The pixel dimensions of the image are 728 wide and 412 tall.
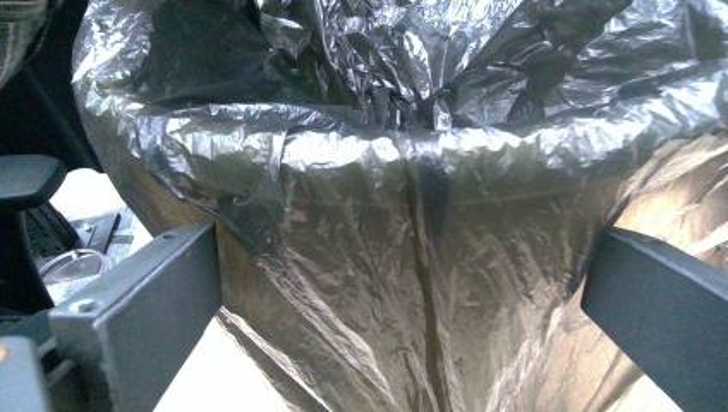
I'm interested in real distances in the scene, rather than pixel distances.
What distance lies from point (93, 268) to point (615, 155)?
57.29 inches

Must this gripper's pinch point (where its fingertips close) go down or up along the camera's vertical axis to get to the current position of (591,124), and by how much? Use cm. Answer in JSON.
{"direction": "up", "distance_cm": 2.1}

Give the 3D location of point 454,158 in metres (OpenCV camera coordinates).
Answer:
(0.016, -0.008, 0.066)

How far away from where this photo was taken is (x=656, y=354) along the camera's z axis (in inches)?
3.01

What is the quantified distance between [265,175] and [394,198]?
0.025m

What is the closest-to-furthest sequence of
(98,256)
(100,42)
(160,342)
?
1. (160,342)
2. (100,42)
3. (98,256)

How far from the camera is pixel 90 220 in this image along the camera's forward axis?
4.567ft

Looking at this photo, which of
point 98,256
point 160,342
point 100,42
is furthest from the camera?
point 98,256

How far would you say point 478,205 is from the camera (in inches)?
2.72

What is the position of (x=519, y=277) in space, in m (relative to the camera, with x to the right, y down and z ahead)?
(0.034, 0.016, 0.081)

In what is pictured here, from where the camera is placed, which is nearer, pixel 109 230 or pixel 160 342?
pixel 160 342

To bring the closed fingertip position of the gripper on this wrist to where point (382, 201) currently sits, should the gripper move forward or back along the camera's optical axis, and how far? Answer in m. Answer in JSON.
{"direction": "back", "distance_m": 0.042}

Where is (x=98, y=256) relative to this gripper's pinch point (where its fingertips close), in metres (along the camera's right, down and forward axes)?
(-0.880, 0.161, 1.106)

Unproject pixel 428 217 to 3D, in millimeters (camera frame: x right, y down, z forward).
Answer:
(12, 2, 71)

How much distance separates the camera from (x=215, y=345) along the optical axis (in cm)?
25.5

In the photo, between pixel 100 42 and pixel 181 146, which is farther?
pixel 100 42

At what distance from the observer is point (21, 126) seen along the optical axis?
3.690 ft

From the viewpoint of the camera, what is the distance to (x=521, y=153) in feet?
0.217

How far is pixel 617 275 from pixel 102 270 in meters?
1.425

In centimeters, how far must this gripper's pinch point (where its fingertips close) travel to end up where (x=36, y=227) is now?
155.1

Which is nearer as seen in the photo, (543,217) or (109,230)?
(543,217)

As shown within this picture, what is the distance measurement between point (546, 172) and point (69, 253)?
5.065 feet

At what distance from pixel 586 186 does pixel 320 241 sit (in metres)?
0.052

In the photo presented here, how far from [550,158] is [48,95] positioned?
1464 millimetres

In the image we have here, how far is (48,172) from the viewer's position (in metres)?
0.410

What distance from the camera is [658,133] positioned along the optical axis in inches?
2.69

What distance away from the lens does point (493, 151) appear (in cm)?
6.6
